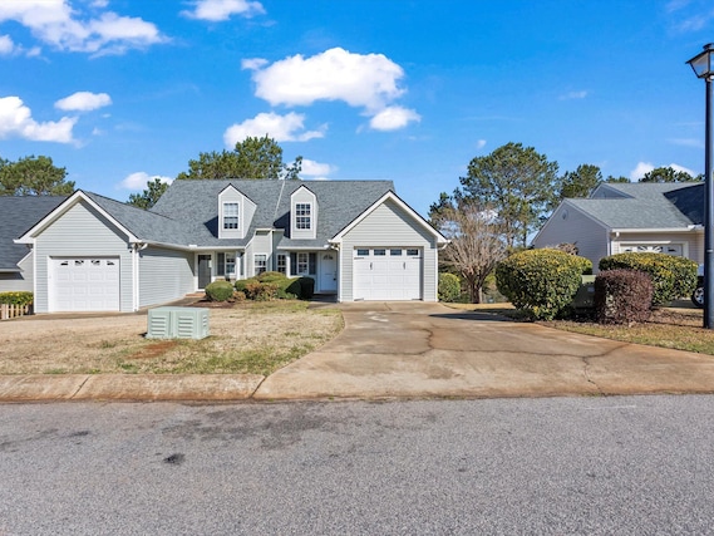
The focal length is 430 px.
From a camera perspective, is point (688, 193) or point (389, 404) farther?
point (688, 193)

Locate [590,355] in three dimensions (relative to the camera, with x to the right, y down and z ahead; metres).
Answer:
(4.18, 1.57, 7.56)

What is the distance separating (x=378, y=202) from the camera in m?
18.8

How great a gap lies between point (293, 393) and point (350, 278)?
515 inches

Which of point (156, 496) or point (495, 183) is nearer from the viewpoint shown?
point (156, 496)

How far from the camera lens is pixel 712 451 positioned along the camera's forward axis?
12.8ft

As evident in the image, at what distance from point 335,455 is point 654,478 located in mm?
2691

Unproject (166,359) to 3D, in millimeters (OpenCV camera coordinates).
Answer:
(-3301, 1588, 7619)

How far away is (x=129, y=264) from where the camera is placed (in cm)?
1780

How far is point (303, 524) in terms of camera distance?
294 cm

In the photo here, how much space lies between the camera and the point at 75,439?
4.58 meters

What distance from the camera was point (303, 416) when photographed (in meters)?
5.14

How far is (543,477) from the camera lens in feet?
11.4

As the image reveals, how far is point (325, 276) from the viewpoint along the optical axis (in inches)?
935

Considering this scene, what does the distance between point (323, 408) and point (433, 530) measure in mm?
2733

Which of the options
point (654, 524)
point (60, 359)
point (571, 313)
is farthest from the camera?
point (571, 313)

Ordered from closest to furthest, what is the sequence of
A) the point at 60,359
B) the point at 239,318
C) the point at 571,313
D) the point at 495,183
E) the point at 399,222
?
the point at 60,359 < the point at 571,313 < the point at 239,318 < the point at 399,222 < the point at 495,183

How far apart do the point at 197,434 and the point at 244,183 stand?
2527 centimetres

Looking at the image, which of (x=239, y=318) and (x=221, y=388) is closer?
(x=221, y=388)

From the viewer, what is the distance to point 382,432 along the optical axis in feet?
15.0

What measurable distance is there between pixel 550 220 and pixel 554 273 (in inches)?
669

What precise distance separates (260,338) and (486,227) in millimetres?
17659

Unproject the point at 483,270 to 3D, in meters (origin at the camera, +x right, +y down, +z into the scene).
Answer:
(6.61, 0.13, 22.21)
